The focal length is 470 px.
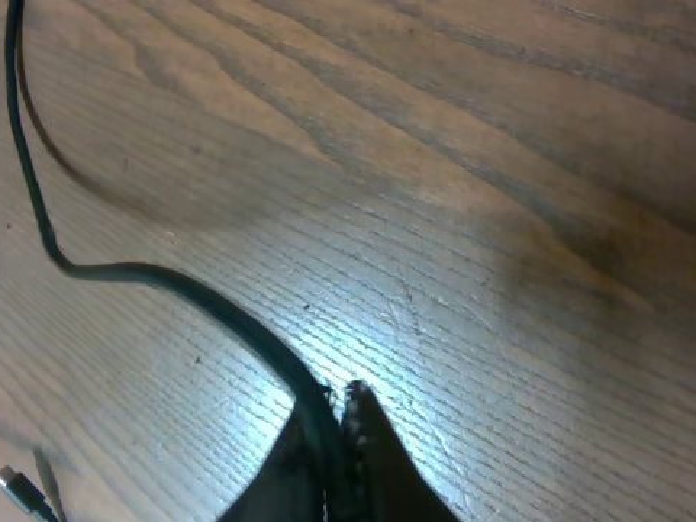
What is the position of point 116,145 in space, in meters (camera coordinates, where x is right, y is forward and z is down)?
(-0.101, 0.199, -0.050)

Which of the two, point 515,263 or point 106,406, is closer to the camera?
point 515,263

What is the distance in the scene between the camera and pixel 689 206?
0.128 metres

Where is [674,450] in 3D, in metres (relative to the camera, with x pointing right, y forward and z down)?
(0.089, 0.132, 0.052)

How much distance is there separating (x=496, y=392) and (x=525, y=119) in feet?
0.273

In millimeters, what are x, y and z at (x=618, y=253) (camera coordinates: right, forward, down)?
(76, 135, -2)

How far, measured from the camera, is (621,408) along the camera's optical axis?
0.136 m

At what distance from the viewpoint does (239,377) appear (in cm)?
18.2

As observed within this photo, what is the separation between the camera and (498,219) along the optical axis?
146mm

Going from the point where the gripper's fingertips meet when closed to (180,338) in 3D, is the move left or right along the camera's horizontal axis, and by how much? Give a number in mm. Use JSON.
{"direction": "left", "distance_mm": 65}

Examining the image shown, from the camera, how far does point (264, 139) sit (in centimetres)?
17.3

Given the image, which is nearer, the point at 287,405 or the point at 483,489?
the point at 483,489

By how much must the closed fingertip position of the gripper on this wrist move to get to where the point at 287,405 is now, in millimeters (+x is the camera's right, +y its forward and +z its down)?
(-18, 80, 19)

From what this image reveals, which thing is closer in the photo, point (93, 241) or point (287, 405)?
point (287, 405)

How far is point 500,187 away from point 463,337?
1.88 inches

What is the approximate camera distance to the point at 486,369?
0.488 feet

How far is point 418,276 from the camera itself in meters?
0.155

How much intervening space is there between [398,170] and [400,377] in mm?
69

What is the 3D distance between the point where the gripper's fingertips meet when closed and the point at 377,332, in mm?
68

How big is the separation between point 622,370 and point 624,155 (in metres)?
0.060

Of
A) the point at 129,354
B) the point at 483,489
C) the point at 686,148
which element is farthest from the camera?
the point at 129,354

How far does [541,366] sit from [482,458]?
0.116ft

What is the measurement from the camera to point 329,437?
0.077m

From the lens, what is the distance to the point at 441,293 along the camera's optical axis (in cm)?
15.3

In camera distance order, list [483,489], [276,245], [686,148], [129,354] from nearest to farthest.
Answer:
[686,148]
[483,489]
[276,245]
[129,354]

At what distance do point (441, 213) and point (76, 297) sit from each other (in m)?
0.171

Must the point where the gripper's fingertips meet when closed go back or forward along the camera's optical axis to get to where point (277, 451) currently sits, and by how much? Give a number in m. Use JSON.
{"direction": "back", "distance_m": 0.022}
